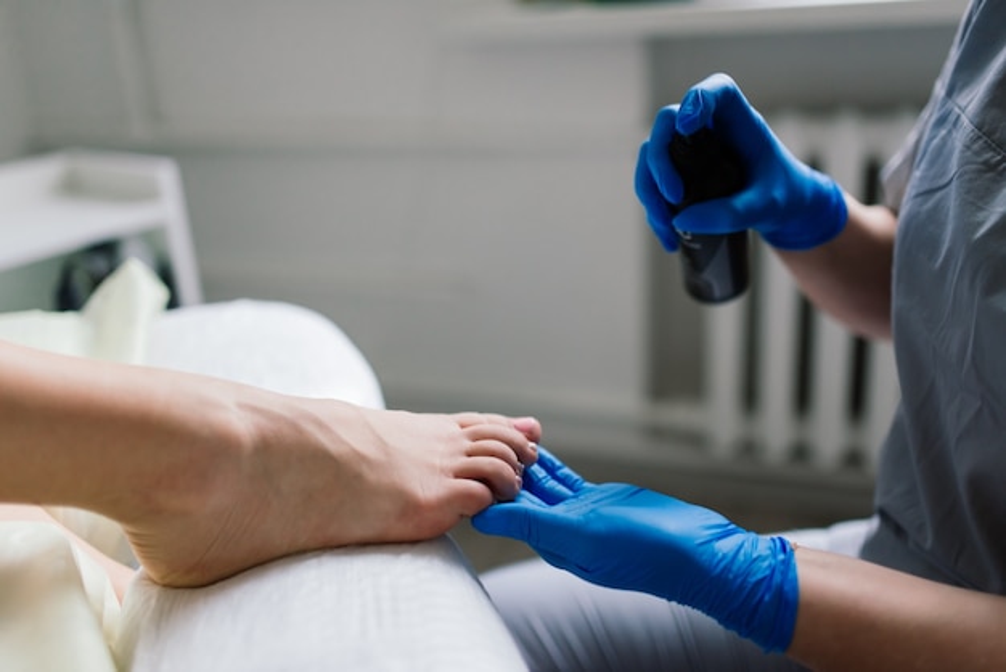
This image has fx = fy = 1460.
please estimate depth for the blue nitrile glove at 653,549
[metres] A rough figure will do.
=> about 0.76 m
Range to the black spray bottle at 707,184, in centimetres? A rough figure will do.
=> about 93 cm
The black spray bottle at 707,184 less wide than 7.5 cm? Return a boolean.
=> true
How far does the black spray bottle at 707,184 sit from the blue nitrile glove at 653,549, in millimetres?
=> about 267 mm
